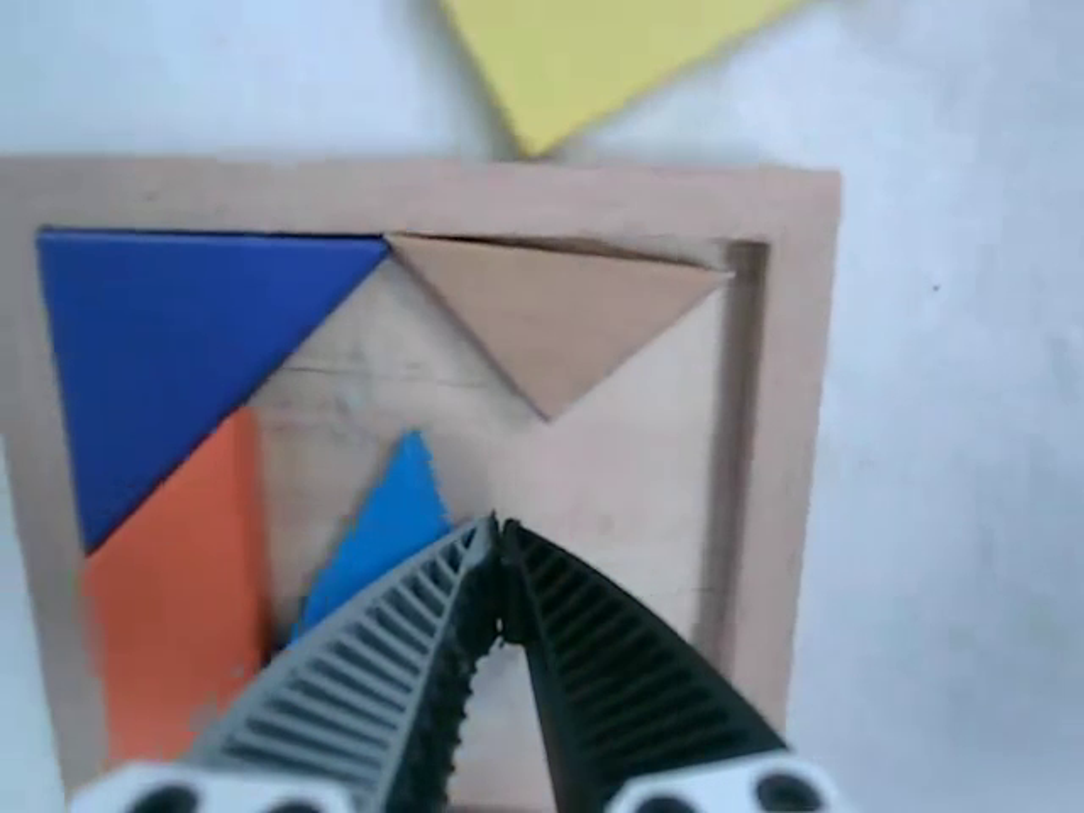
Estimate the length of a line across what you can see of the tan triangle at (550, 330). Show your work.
Actual span ≈ 2.3 cm
Edges: (543, 415), (558, 251)
Apparent span = √((558 − 543)² + (415 − 251)²) = 165 px
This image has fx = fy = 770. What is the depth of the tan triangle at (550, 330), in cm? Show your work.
Depth = focal length × actual span ÷ apparent span = 770 × 2.3 ÷ 165 = 10.7 cm
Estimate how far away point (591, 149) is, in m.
0.108
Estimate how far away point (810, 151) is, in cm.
10.8
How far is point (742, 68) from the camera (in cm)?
10.5
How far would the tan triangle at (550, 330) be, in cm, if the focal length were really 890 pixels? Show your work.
Depth = focal length × actual span ÷ apparent span = 890 × 2.3 ÷ 165 = 12.4 cm
